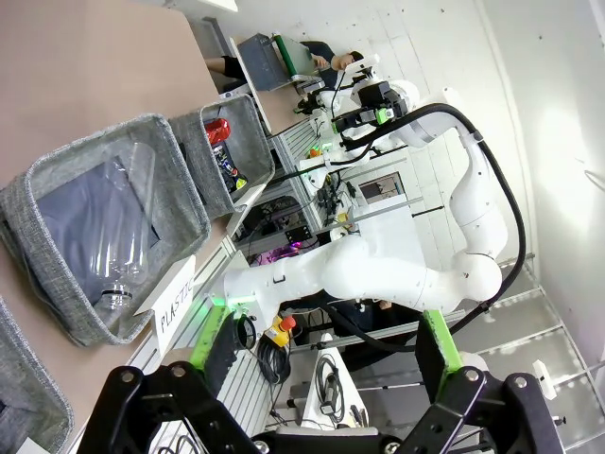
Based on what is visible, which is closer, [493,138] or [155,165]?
[155,165]

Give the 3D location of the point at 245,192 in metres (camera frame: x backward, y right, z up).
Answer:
(-0.824, -0.139, 0.096)

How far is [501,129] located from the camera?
287.2cm

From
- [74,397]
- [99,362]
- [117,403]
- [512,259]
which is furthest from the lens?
[512,259]

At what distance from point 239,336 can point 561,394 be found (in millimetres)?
2780

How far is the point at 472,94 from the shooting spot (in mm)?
2847

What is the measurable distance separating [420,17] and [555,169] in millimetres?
1875

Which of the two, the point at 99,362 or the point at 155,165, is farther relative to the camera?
the point at 155,165

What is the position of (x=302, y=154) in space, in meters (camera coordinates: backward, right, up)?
(-2.026, -0.003, 0.465)

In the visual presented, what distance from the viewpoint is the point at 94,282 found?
1.297 ft

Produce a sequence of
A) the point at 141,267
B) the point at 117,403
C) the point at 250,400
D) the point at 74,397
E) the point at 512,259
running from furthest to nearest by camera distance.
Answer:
the point at 512,259 → the point at 250,400 → the point at 141,267 → the point at 74,397 → the point at 117,403

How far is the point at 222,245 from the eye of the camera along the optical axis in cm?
98.6

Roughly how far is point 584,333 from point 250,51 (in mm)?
3344

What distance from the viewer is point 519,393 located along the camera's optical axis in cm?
8.0

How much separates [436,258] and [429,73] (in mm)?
1960

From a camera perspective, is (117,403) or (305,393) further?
(305,393)

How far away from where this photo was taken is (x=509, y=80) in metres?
2.590

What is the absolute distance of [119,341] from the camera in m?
0.317

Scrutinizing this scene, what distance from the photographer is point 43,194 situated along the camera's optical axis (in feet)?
1.124

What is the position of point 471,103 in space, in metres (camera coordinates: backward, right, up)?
(-2.884, 1.632, 1.243)

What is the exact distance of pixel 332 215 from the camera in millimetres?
2251

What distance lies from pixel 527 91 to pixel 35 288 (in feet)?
10.730
